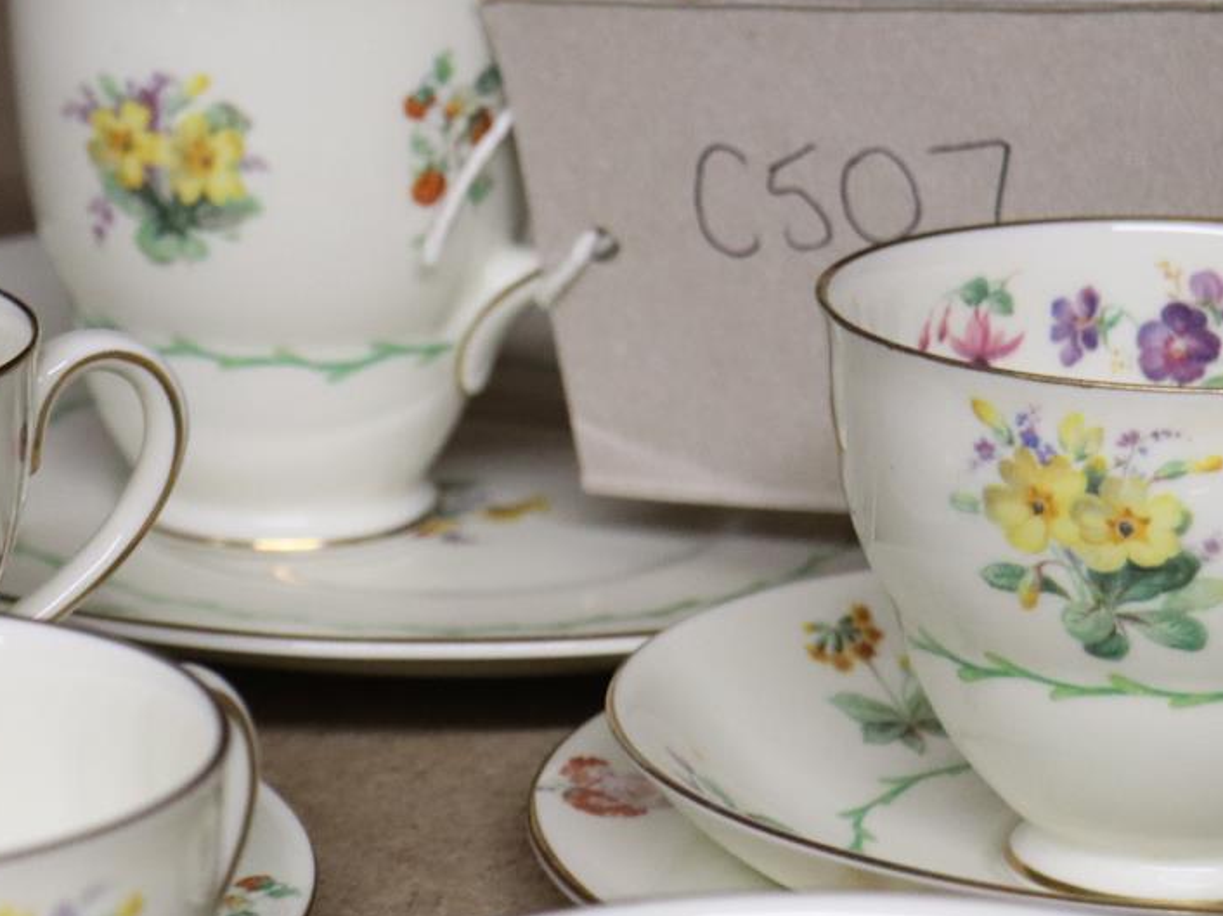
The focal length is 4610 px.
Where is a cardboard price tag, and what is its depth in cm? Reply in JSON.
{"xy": [835, 179], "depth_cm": 61.3}
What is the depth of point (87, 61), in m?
0.65
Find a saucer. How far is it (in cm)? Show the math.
Position in the image: (421, 574)
Edges: (25, 503), (851, 565)
Size in pixels = sqrt((851 - 25)^2 + (565 - 503)^2) = 828 px
Real size: about 11.4 cm
Depth = focal length * real size / size in pixels = 4610 * 11.4 / 828 = 63.5 cm
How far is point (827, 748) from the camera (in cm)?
56.0
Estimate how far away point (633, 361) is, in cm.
63.2
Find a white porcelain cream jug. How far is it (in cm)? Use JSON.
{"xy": [271, 111], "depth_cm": 64.4}
